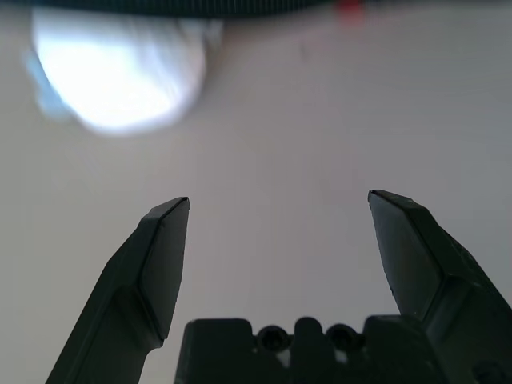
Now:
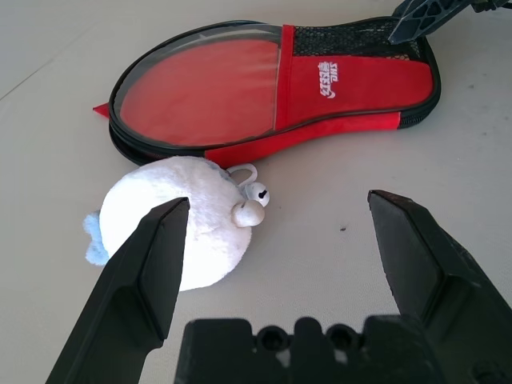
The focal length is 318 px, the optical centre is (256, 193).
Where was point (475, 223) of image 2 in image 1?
[448, 33]
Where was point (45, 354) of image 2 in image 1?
[16, 199]
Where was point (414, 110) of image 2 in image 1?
out of view
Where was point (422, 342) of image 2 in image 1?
on the gripper
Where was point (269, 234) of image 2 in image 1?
[230, 65]
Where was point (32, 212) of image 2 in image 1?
out of view
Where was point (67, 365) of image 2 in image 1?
on the gripper
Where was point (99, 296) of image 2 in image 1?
on the gripper
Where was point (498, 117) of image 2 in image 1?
out of view
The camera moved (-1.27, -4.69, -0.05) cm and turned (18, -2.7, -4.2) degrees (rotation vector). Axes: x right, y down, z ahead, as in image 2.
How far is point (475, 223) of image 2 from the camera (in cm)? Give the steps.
Same point in image 1: (448, 33)
Lens distortion: small
Corrected for the turn = (448, 33) rotated by (-18, 2.7, 4.2) degrees = (457, 155)
Shift in y = 155 − 223 = -68 px
Pixels from centre = 155 − 193 = -38 px
Depth = (focal length × move down − pixels from centre × move ahead) / shift = (318 × (-4.69) − (-38) × (-0.05)) / (-68) = (-1491.42 − 1.9) / (-68) = -1493.32 / (-68) = 22.0 cm
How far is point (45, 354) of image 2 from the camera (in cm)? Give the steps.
Same point in image 1: (16, 199)
Lens distortion: small
Corrected for the turn = (16, 199) rotated by (-18, 2.7, 4.2) degrees = (25, 283)
Shift in y = 283 − 354 = -71 px
Pixels from centre = 283 − 193 = 90 px
Depth = (focal length × move down − pixels from centre × move ahead) / shift = (318 × (-4.69) − 90 × (-0.05)) / (-71) = (-1491.42 − (-4.5)) / (-71) = -1486.92 / (-71) = 20.9 cm
